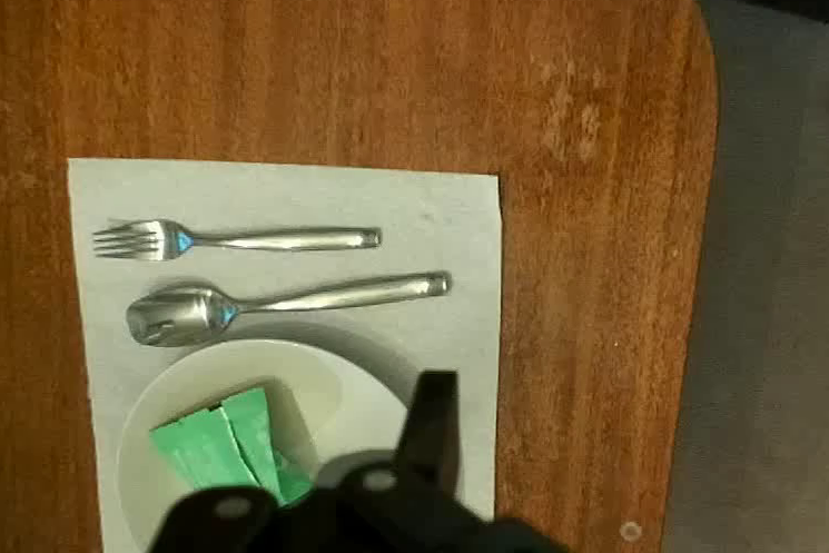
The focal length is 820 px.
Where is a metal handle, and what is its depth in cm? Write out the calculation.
Position in the image: (417, 286)
Endpoints: (243, 308), (451, 282)
Size in the image = sqrt((451 - 243)^2 + (308 - 282)^2) = 210 px
True size ≈ 13.8 cm
Depth = focal length * true size / size in the image = 820 * 13.8 / 210 = 53.9 cm
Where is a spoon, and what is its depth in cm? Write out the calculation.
Position in the image: (180, 316)
Endpoints: (128, 323), (451, 277)
Size in the image = sqrt((451 - 128)^2 + (323 - 277)^2) = 326 px
True size ≈ 21.5 cm
Depth = focal length * true size / size in the image = 820 * 21.5 / 326 = 54.1 cm
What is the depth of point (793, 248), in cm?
125.9
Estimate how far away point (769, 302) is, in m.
1.281
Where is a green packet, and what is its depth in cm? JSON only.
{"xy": [215, 444], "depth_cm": 54.0}
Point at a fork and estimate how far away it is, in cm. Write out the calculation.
Position in the image: (155, 238)
Endpoints: (94, 240), (381, 240)
Size in the image = 381 - 94 = 287 px
True size ≈ 19.0 cm
Depth = focal length * true size / size in the image = 820 * 19.0 / 287 = 54.3 cm
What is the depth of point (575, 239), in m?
0.523
